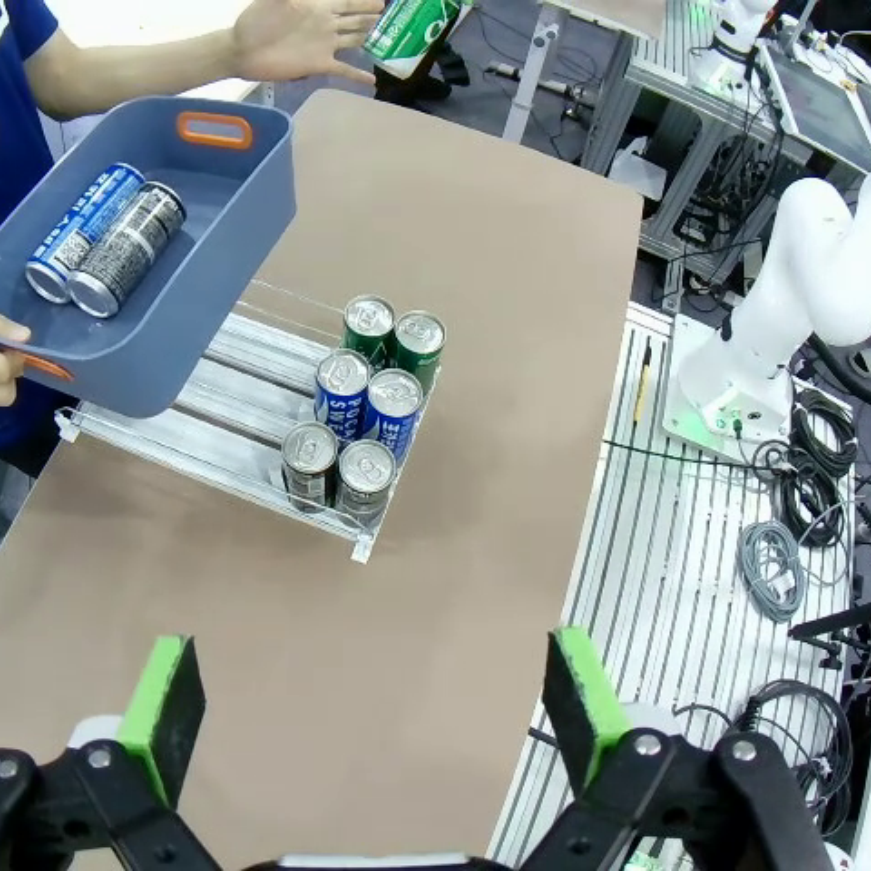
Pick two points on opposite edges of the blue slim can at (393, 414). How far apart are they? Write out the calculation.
Real span: about 4.8 cm
Edges: (367, 407), (416, 420)
Span in the image = sqrt((416 - 367)^2 + (420 - 407)^2) = 51 px
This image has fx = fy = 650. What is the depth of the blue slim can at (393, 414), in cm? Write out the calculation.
Distance = focal length * real span / span in the image = 650 * 4.8 / 51 = 61.2 cm
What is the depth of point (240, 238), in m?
0.506
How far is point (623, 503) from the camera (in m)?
0.886
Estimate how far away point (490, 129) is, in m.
2.407
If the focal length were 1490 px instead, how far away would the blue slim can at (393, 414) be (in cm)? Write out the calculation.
Distance = focal length * real span / span in the image = 1490 * 4.8 / 51 = 140.2 cm
